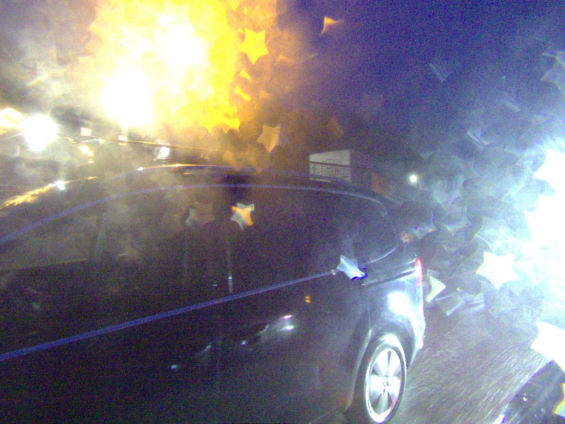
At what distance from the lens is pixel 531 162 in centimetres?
2956

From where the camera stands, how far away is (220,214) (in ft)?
5.59

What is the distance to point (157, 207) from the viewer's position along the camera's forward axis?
1.51 m

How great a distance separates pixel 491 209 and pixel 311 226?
237 ft

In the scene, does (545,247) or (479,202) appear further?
(479,202)

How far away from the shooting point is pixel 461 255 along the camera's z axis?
11048mm

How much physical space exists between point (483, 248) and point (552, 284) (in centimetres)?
617

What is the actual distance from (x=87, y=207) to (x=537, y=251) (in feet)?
52.2

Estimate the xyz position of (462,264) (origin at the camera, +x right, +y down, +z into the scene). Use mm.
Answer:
(4549, 1293, 9344)

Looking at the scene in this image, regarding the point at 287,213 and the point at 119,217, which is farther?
the point at 287,213

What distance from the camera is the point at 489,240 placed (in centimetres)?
1724

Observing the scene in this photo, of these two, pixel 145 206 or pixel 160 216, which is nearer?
pixel 145 206

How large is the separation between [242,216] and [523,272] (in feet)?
31.3

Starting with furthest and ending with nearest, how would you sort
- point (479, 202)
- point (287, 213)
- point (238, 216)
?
point (479, 202)
point (287, 213)
point (238, 216)

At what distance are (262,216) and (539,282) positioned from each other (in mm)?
8015

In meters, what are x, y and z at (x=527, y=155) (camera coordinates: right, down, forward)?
(19.57, -4.36, 29.75)

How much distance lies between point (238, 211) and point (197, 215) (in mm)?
209

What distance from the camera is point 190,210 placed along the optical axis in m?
1.68

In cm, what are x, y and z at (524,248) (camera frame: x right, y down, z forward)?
(887, 129, 1365)

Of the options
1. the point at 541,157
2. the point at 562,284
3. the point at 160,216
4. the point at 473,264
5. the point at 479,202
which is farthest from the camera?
the point at 479,202

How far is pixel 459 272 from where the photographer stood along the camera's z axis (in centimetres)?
886

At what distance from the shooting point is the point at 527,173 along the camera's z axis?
29.8 metres

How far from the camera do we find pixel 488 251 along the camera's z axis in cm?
1197
